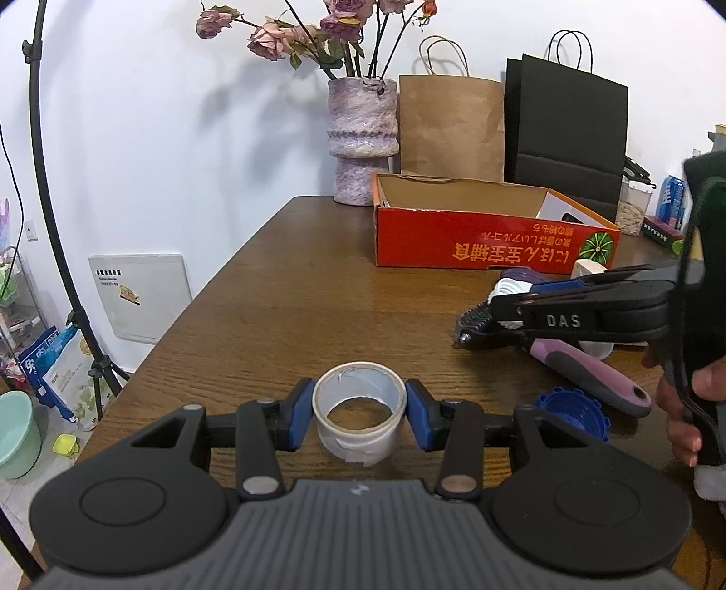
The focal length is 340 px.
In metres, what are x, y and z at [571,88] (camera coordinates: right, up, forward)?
(0.392, 0.399, 0.445)

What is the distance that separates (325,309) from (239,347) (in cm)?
8.7

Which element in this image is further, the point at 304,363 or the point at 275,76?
the point at 275,76

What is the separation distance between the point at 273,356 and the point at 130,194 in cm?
82.2

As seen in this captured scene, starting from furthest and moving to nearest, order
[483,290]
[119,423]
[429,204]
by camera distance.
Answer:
[429,204]
[483,290]
[119,423]

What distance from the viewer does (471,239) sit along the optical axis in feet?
1.164

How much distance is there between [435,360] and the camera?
245 mm

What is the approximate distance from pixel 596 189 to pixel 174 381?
2.412ft

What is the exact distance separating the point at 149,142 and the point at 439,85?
0.699 m

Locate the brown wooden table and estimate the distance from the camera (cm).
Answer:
(282,300), 31.9 cm

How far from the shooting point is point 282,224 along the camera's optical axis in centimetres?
51.8

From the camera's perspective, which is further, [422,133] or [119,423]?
[422,133]

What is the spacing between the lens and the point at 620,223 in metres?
0.560

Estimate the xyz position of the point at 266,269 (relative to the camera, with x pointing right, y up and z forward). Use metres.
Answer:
(-0.109, 0.038, 0.376)

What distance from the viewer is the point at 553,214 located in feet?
1.665

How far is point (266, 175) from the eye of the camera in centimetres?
70.2

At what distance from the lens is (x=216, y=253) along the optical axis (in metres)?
0.812

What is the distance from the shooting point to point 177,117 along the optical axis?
63.1 cm
